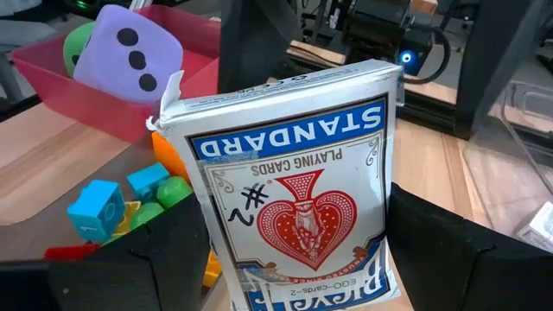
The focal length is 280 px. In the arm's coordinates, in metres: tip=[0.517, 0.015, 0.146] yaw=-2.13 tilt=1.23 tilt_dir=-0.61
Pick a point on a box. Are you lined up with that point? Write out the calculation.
Box: at (282, 145)
Where the gripper would land if lowered vertically: (302, 202)
Gap right in the picture ≈ -0.012 m
Gap up in the picture ≈ -0.009 m, after correcting for the viewing angle (in raw pixels, the point is above the landing spot)
Picture right, in the arm's axes = (cos(yaw), sin(yaw)) = (cos(-2.13), sin(-2.13)) = (-0.531, -0.848)
Picture up, in the arm's axes = (-sin(yaw), cos(yaw)) = (0.848, -0.531)
Move = gap right · picture right + gap up · picture up = -0.012 · (-0.531, -0.848) + (-0.009) · (0.848, -0.531) = (-0.001, 0.015) m
New position = tip + move = (0.517, 0.015) + (-0.001, 0.015) = (0.516, 0.030) m
Length of the move = √((-0.001)² + 0.015²) = 0.015 m
Lined up (within 0.02 m)? 0.015 < 0.02, so yes
